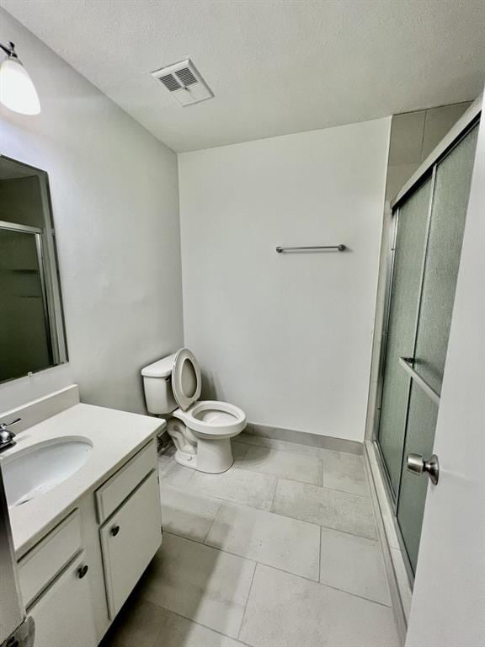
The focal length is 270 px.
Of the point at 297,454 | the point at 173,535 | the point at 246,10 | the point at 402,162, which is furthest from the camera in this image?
the point at 297,454

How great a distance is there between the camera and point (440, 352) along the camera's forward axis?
105 centimetres

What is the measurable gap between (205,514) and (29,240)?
1681 millimetres

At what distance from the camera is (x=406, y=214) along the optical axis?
5.38 feet

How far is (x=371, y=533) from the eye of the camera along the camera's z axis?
1.48 meters

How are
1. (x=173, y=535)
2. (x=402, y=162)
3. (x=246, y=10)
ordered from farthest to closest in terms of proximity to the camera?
(x=402, y=162), (x=173, y=535), (x=246, y=10)

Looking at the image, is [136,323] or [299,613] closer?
[299,613]

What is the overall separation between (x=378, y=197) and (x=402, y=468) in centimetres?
166

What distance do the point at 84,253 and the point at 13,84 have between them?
2.23 feet

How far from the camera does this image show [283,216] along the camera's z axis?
2.03m

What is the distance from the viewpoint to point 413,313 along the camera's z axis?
1425 mm

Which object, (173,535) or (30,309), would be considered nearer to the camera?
(30,309)

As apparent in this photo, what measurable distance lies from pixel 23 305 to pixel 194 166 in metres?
1.66

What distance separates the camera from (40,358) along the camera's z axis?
1227 mm

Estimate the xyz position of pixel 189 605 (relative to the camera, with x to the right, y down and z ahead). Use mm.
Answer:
(-223, 1191, 1146)

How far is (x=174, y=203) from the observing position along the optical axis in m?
2.20

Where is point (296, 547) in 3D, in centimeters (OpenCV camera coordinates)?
(28, 115, 140)

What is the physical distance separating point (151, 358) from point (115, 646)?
1395 mm

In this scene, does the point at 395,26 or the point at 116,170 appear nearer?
the point at 395,26

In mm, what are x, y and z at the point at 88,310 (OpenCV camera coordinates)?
(-836, -71, 1475)

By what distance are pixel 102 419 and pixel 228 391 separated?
1300 mm

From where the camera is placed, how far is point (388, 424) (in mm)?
1762

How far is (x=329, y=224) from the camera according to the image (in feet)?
6.38
